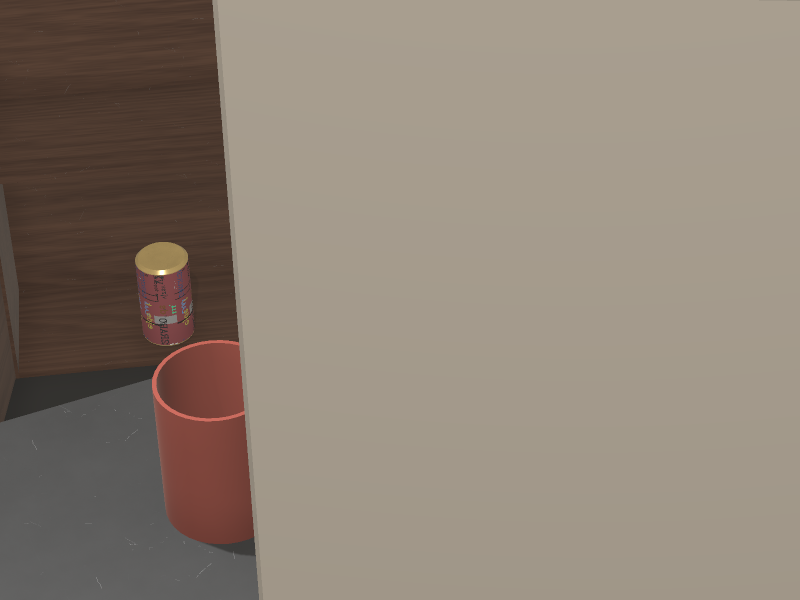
what is distance of the mug at (204, 445) to the camera
I need it in metres. Tell me briefly. I'd estimate 1.51 m.
what is distance of point (398, 398) to the camera
I need it in metres. Tell me briefly. I'd estimate 1.05 m.
what is distance of point (560, 45) to the camera
I need it in metres. Tell me briefly. I'd estimate 0.92 m.
what is distance of point (18, 307) to the camera
I need it in metres. Tell me briefly. I'd estimate 2.93 m.
what is distance of point (231, 481) to the camera
I need it in metres. Tell me briefly. I'd estimate 1.53 m.
